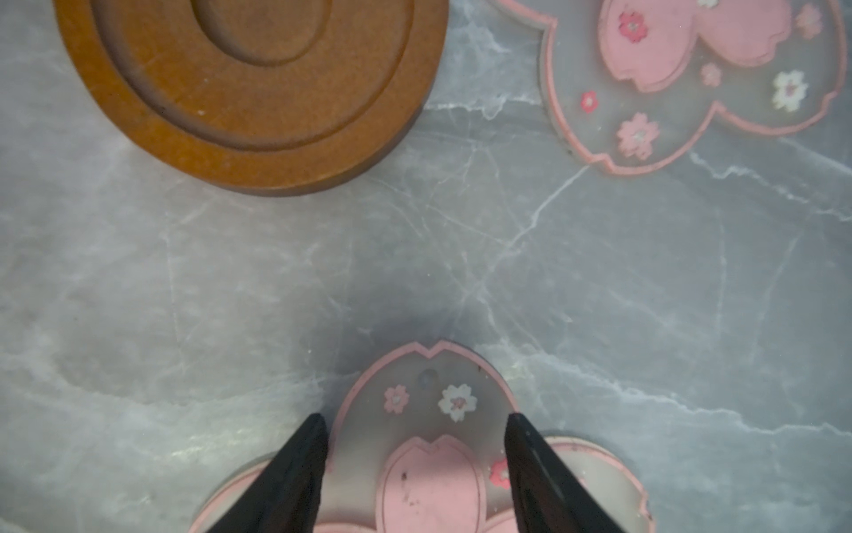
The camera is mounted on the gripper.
To line the gripper up with the brown disc, it needs to move 1.8 inches to the left.
In the gripper frame, the vertical correction needed to align with the brown disc is 3.5 inches up.
